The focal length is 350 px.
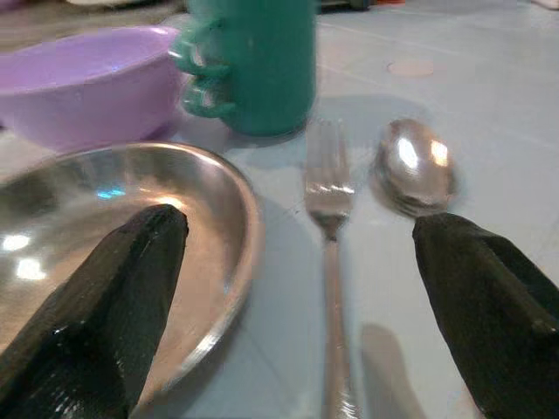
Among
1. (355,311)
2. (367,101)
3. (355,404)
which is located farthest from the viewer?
(367,101)

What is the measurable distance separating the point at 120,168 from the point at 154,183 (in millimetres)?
22

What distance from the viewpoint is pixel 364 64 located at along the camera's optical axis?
350 mm

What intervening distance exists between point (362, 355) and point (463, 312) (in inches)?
2.27

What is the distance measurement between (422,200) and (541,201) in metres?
0.06

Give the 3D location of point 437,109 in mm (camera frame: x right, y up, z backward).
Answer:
(115, 71, -261)

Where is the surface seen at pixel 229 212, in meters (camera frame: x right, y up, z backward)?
(-0.024, -0.003, -0.163)

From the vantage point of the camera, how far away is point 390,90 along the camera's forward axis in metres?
0.30

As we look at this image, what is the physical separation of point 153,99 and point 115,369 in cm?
19.8

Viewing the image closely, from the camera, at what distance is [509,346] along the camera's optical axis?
0.06 meters

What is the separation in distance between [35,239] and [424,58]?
1.153ft

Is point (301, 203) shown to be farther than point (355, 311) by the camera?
Yes

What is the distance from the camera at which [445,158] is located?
0.19 meters

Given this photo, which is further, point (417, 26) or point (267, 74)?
point (417, 26)

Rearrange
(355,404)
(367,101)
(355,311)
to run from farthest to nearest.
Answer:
(367,101)
(355,311)
(355,404)

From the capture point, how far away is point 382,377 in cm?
11.8

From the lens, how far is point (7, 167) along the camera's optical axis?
26.2 centimetres

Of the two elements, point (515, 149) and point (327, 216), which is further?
point (515, 149)

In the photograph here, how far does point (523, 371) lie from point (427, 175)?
0.419 feet

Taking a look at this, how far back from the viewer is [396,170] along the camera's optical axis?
18.6cm

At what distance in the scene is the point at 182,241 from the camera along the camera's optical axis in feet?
0.33

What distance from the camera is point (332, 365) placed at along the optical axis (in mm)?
123

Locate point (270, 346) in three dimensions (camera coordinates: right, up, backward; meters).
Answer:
(-0.004, -0.053, -0.131)
